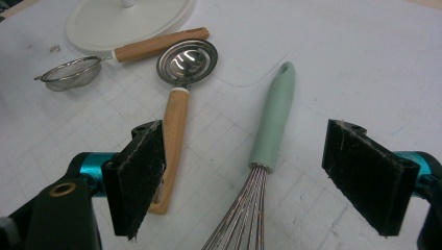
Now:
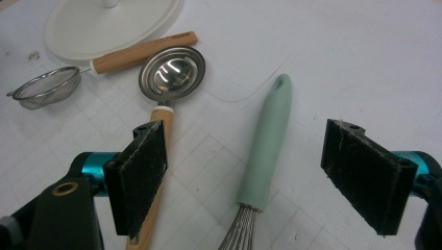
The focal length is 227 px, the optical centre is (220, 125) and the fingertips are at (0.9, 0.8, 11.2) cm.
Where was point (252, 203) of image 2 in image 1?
[264, 163]
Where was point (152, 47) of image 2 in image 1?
[169, 39]
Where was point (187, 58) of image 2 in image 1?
[200, 50]
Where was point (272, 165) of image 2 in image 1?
[280, 134]
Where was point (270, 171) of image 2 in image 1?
[278, 139]
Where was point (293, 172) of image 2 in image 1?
[297, 144]
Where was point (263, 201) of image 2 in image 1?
[272, 162]
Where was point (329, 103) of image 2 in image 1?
[328, 87]
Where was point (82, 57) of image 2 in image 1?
[103, 48]
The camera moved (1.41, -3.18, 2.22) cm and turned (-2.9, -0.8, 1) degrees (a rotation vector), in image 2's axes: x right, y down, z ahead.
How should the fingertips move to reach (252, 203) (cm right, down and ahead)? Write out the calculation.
Same point in image 1: (264, 163)
Lens distortion: small
With the camera's turn undone = (264, 163) rotated by (2.9, 0.8, -1) degrees = (268, 151)
Parallax in y = 151 − 203 = -52 px
Pixels from centre = 151 − 125 = 26 px
Depth = (focal length × move down − pixels from centre × move ahead) / parallax = (227 × (-3.18) − 26 × 2.22) / (-52) = (-721.86 − 57.72) / (-52) = -779.58 / (-52) = 15.0 cm
Right of the camera = (x − centre x) × depth / focal length = (252 − 220) × 15.0 / 227 = 2.1 cm
Down from the camera = (y − centre y) × depth / focal length = (203 − 125) × 15.0 / 227 = 5.2 cm
Offset = (right, down, depth) − fingertips = (2.1, 5.2, 15.0) − (0.9, 0.8, 11.2) = (1.2, 4.4, 3.8) cm
Would the fingertips close on that exact spot? no
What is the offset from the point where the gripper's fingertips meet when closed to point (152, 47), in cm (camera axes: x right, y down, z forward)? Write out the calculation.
Same point in image 1: (169, 39)
Lens distortion: small
With the camera's turn undone = (169, 39) rotated by (2.9, 0.8, -1) degrees = (170, 27)
Parallax in y = 27 − 47 = -20 px
Pixels from centre = 27 − 125 = -98 px
Depth = (focal length × move down − pixels from centre × move ahead) / parallax = (227 × (-3.18) − (-98) × 2.22) / (-20) = (-721.86 − (-217.56)) / (-20) = -504.3 / (-20) = 25.2 cm
Right of the camera = (x − centre x) × depth / focal length = (152 − 220) × 25.2 / 227 = -7.5 cm
Down from the camera = (y − centre y) × depth / focal length = (47 − 125) × 25.2 / 227 = -8.7 cm
Offset = (right, down, depth) − fingertips = (-7.5, -8.7, 25.2) − (0.9, 0.8, 11.2) = (-8.4, -9.5, 14.0) cm
Would the fingertips close on that exact spot? no
